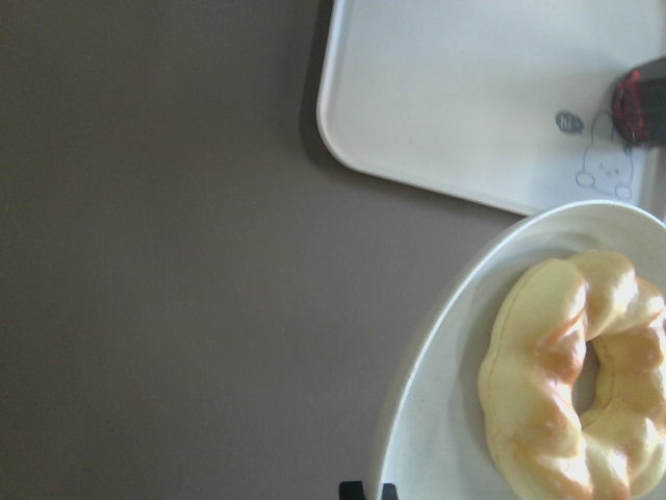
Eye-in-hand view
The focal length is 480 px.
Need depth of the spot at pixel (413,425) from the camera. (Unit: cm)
18.2 cm
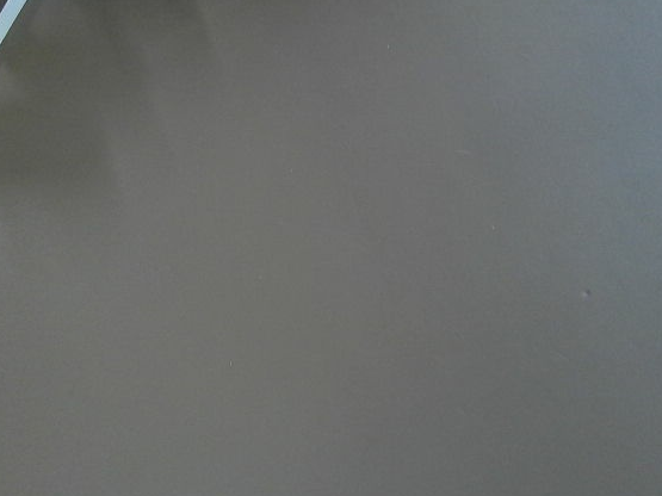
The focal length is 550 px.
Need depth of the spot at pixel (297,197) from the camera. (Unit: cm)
41.5 cm
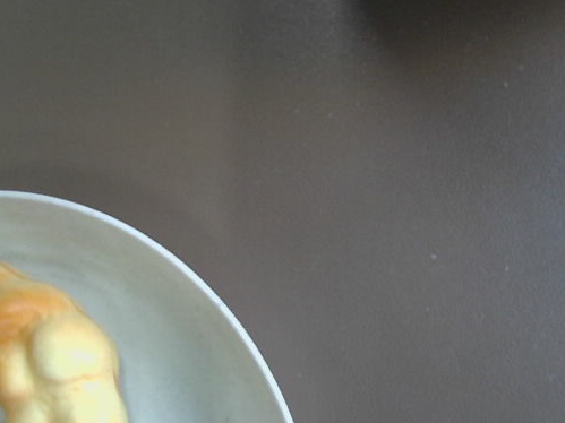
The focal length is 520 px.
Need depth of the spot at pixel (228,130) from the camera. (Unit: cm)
17.5 cm
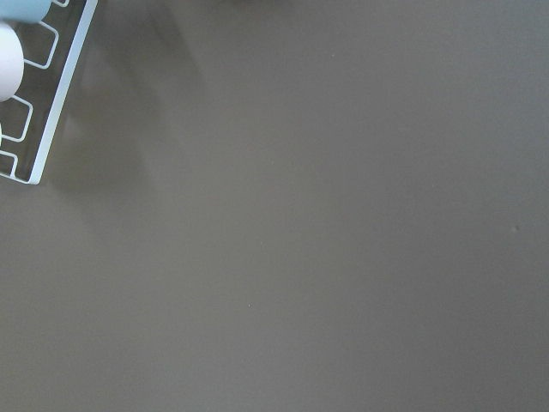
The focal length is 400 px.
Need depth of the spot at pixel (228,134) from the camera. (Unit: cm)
41.4 cm
